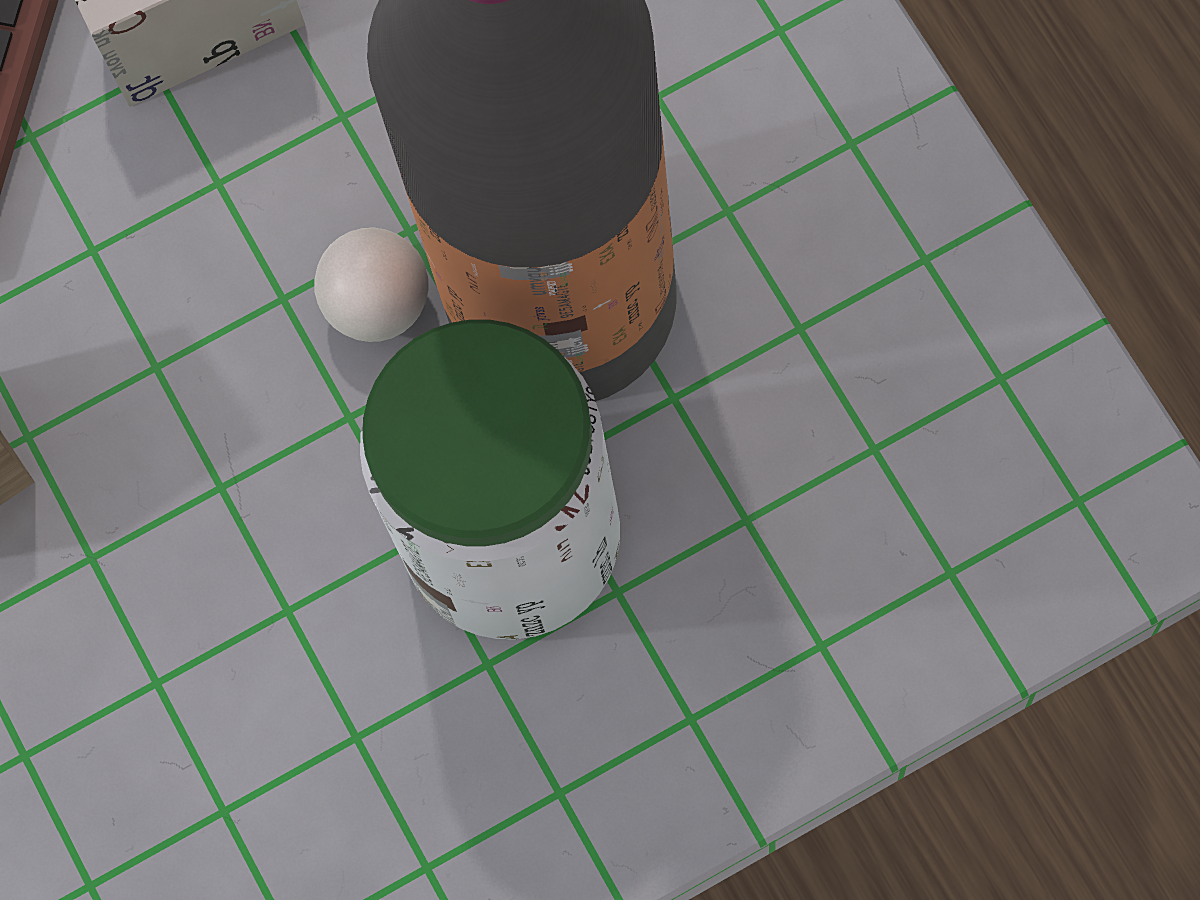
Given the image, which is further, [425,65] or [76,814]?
[76,814]

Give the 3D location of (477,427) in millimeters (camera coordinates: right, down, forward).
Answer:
(-40, -7, 960)

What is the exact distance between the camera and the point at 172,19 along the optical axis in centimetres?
110.7

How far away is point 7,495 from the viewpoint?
1108 millimetres

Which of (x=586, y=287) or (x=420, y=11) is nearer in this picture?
(x=420, y=11)

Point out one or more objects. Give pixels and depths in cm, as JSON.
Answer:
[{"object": "ball", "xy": [371, 284], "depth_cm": 108.5}]

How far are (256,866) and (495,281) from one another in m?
0.24

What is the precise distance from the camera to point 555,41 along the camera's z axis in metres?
0.86

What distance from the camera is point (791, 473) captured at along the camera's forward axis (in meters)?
1.10

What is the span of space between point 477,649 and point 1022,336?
23.6cm

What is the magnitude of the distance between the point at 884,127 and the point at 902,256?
0.05 metres

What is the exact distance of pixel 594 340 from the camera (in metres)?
1.04

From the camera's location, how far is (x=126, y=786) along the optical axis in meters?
1.08

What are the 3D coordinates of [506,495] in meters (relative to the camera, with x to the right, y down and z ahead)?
(-0.030, 0.015, 0.953)

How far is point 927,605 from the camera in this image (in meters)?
1.08

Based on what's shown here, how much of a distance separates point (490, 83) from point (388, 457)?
15.1 centimetres

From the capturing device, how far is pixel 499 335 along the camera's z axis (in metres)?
0.97

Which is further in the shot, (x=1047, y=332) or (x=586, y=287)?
(x=1047, y=332)
